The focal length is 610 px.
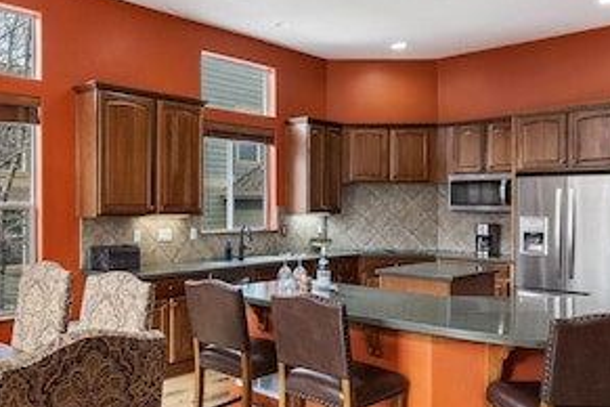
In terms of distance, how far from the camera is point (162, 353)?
1.45 m

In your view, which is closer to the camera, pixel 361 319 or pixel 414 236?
pixel 361 319

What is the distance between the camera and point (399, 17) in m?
6.01

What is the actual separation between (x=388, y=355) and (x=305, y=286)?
0.73 meters

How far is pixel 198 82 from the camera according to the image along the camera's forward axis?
232 inches

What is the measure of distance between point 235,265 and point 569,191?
3.10 metres

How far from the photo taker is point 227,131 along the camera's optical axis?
20.3ft

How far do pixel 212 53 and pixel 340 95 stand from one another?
81.1 inches

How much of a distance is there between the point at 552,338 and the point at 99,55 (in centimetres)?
400

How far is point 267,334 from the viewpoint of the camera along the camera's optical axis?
3.74m

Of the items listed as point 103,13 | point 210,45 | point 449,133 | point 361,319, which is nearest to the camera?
point 361,319

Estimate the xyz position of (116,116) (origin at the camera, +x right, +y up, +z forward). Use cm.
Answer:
(-151, 69, 470)

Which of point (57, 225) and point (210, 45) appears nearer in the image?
point (57, 225)

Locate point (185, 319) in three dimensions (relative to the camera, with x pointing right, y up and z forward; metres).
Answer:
(-1.01, -0.97, 4.97)

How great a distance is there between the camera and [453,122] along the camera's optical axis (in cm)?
736

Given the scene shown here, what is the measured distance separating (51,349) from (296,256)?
541 centimetres

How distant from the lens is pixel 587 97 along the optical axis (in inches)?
261

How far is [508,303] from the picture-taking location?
12.0ft

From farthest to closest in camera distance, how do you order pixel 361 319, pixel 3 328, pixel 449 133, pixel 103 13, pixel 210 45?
1. pixel 449 133
2. pixel 210 45
3. pixel 103 13
4. pixel 3 328
5. pixel 361 319

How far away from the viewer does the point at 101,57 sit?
4951mm

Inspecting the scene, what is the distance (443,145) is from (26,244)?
4.82 meters

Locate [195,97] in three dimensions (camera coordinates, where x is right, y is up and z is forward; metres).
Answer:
(-1.06, 1.00, 5.74)

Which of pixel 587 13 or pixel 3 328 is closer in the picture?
pixel 3 328
